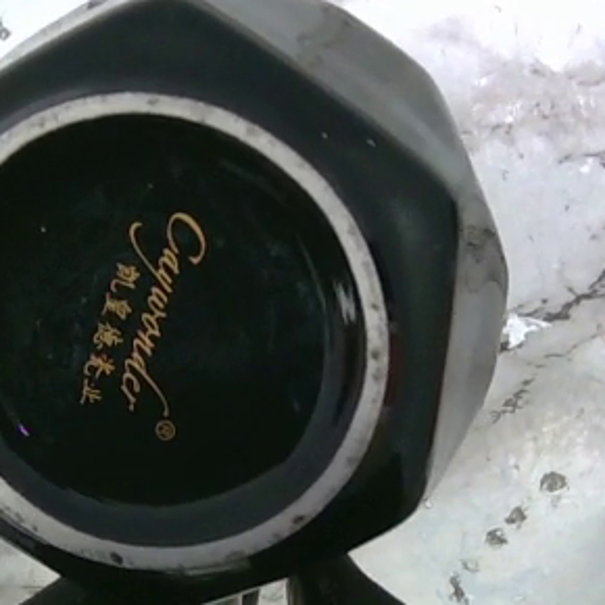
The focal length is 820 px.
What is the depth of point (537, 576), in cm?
19.9
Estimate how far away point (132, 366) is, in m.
0.10
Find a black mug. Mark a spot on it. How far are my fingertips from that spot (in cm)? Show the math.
Where the fingertips would meet: at (224, 528), depth ~ 14.9 cm
Black mug: at (192, 263), depth ~ 9.2 cm
Forward = object depth - fingertip depth = 9.2 - 14.9 = -5.7 cm
Right of the fingertips ~ -0.1 cm
Down from the fingertips ~ -3.7 cm
Straight-line distance = sqrt(forward**2 + right**2 + down**2) = sqrt((-5.7)**2 + (-0.1)**2 + (-3.7)**2) = 6.8 cm
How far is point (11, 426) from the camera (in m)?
0.10
